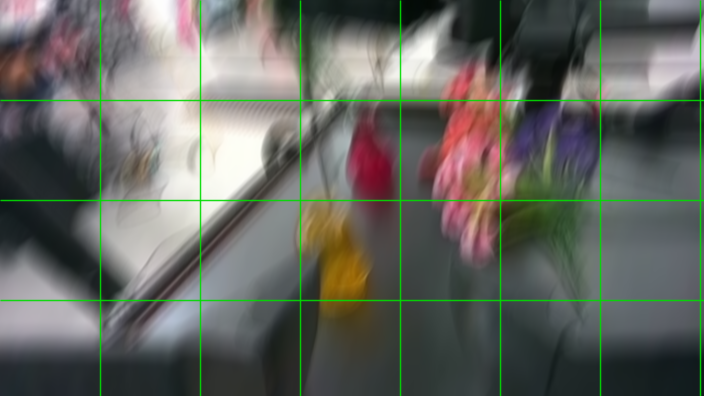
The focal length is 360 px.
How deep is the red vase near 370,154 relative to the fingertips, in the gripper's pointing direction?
393 millimetres
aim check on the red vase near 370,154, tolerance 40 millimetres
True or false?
false
